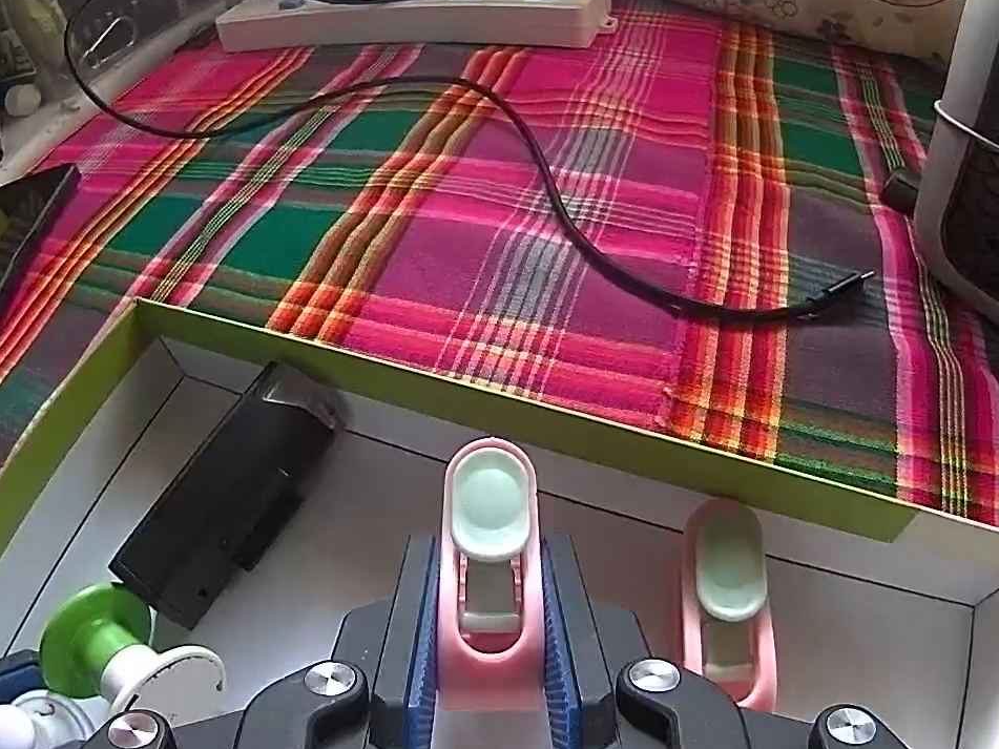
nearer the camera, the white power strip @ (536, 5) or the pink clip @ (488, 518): the pink clip
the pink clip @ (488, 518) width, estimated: 1.8 cm
